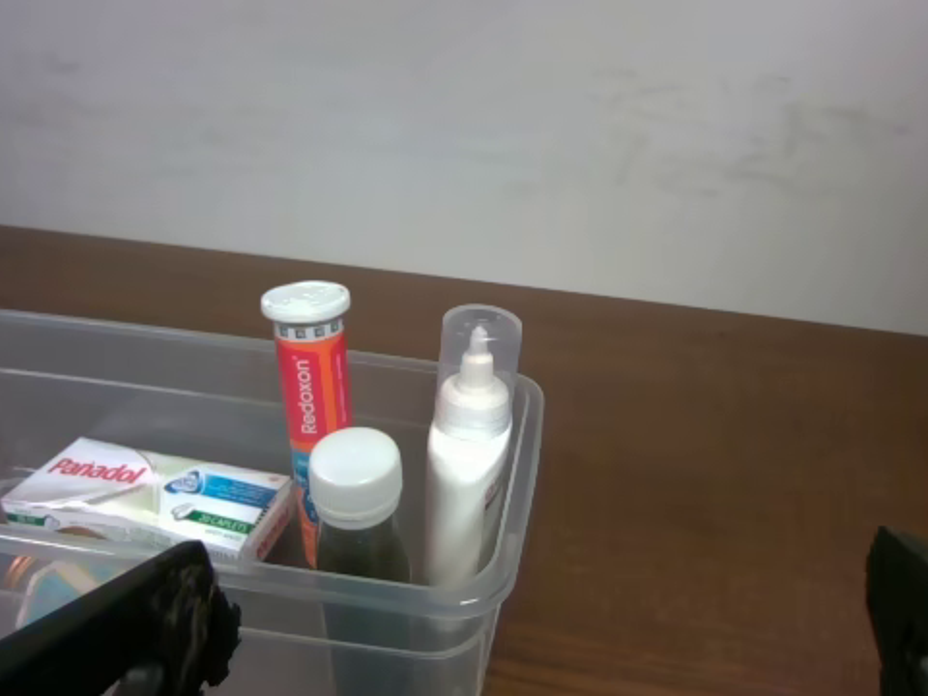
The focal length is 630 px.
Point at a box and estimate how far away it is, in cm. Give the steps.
Pixel: (145, 492)
Edge pixels: (29, 477), (287, 518)
Apparent size = √((287 - 29)² + (518 - 477)²) = 261 px
Physical size ≈ 12.8 cm
Depth = focal length × physical size / apparent size = 630 × 12.8 / 261 = 30.9 cm
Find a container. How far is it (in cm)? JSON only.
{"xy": [271, 604], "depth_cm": 19.0}
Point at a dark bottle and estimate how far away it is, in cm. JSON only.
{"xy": [352, 507], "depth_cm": 20.1}
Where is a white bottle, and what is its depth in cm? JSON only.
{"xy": [468, 455], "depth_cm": 23.7}
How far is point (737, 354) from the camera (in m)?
0.541
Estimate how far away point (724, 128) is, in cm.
53.9
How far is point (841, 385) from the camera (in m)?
0.505
